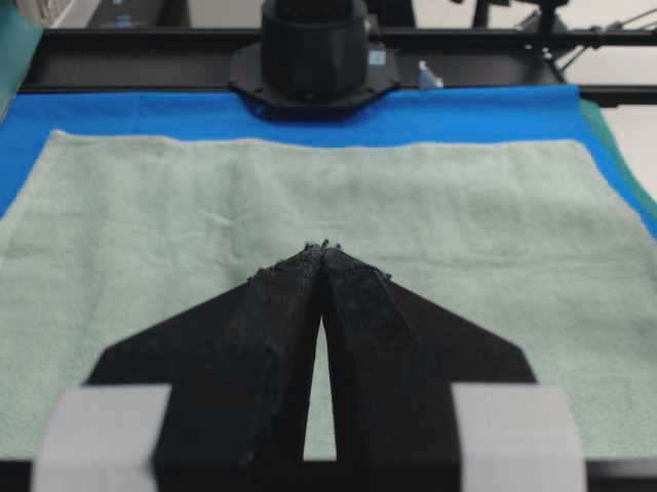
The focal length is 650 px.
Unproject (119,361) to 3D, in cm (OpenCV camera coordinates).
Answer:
(-3.0, 1.8, 10.0)

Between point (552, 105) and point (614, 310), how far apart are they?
0.943ft

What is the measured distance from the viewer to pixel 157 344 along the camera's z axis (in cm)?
11.6

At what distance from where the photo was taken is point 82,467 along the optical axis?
0.289 feet

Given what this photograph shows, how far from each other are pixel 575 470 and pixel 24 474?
7.2 cm

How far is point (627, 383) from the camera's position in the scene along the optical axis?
0.089 meters

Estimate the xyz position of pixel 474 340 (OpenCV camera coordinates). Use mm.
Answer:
(28, 18, 117)

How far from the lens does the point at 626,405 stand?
0.291 feet

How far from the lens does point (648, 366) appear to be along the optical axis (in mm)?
91

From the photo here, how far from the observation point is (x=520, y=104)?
0.656 metres

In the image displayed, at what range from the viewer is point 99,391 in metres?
0.093

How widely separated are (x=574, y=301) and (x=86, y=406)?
41.6 cm

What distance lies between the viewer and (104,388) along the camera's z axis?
0.094 metres
